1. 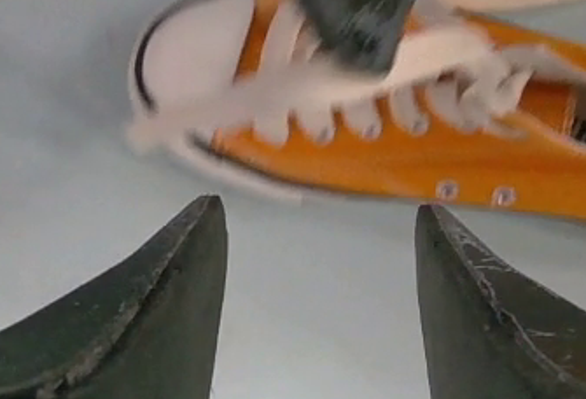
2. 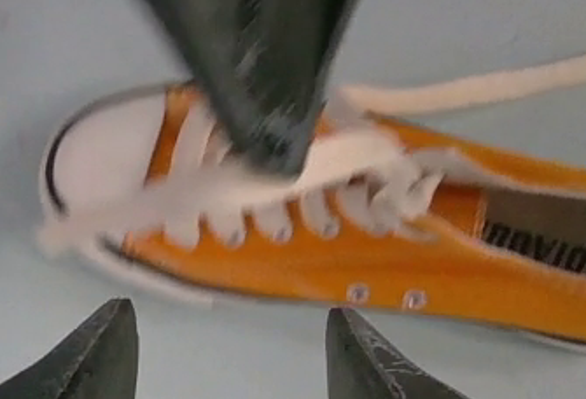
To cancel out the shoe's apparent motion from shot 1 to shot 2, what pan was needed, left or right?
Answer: Left
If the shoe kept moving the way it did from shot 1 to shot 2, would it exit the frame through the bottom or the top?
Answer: The bottom
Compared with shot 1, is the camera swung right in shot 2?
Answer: Yes
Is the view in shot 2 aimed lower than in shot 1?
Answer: No
